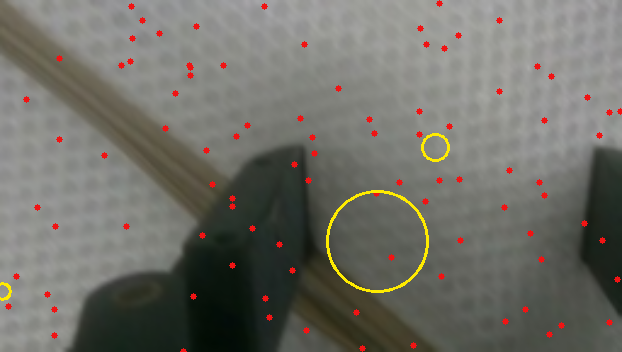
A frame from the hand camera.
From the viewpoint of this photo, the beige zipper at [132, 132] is 12cm away.
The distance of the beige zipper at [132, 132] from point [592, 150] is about 9cm.
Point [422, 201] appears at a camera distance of 11cm.
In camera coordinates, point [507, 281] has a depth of 11cm.
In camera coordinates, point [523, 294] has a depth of 11cm.
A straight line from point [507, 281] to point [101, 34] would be 9cm long.
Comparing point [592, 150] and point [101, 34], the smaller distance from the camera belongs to point [592, 150].
